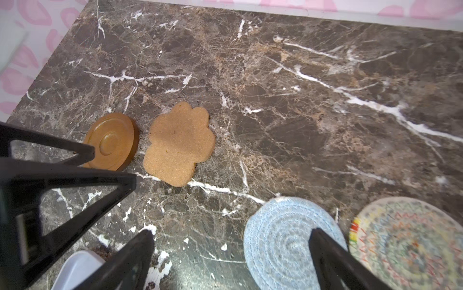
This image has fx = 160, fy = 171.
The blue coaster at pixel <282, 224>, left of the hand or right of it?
Right, judging by the image.
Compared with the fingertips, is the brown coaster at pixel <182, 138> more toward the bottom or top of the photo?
The brown coaster at pixel <182, 138> is closer to the top edge than the fingertips.
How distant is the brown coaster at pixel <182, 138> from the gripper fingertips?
About 183 millimeters straight-line.
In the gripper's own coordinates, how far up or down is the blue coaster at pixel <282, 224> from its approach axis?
The gripper should go 74 millimeters down.
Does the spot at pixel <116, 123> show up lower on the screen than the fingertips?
No.
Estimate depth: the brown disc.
About 287 millimeters.
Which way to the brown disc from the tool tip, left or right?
Left, no doubt.
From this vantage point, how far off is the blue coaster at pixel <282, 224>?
It's roughly 189 millimeters from the lens.
